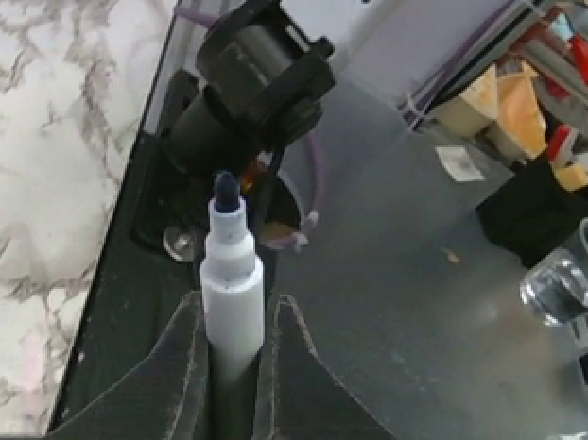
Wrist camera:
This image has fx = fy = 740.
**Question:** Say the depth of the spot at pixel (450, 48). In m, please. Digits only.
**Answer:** 0.820

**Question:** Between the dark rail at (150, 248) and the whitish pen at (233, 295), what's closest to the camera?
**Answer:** whitish pen

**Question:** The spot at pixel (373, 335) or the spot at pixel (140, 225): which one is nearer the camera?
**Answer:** spot at pixel (140, 225)

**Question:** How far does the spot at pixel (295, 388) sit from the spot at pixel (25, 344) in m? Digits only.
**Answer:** 0.339

